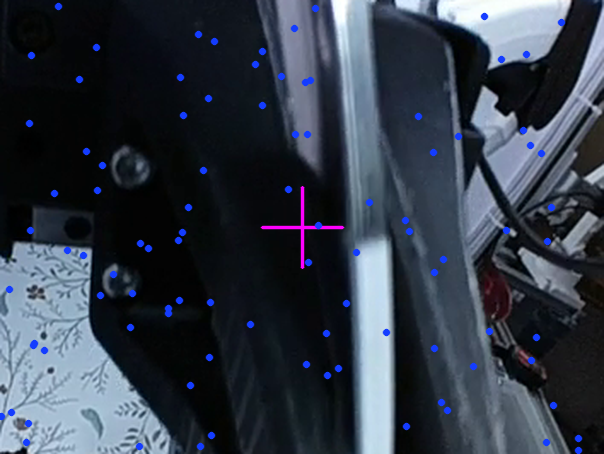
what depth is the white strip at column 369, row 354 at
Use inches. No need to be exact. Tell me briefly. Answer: Close to 2 inches.
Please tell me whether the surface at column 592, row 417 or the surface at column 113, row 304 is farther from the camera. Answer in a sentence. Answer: The surface at column 592, row 417 is the farther one.
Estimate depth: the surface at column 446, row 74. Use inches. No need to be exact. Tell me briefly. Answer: About 3 inches from the camera.
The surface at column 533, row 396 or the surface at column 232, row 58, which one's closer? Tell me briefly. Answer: Looks like the surface at column 232, row 58.
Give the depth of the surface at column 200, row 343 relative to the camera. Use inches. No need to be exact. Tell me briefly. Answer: 3 inches.
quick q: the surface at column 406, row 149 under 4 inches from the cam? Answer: yes
